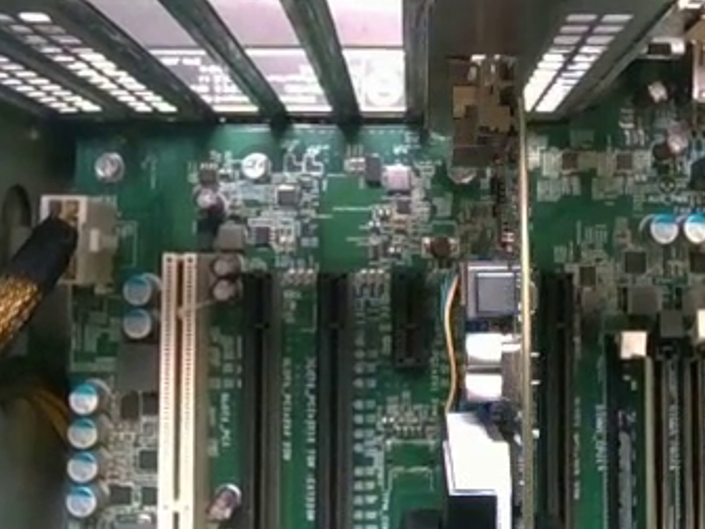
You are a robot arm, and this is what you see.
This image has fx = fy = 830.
What's the distance to pixel [244, 481] from the camera position? Give it in centimeters.
23.6
Can you tell how far pixel [131, 297] is from the camera? Give it in centimeters.
23.6
Where along the depth axis is pixel [82, 127], counting from the camera? Give it in centimeters.
24.2
How far into the scene is pixel [380, 410], counting from the camera? Give it in centimeters.
23.4
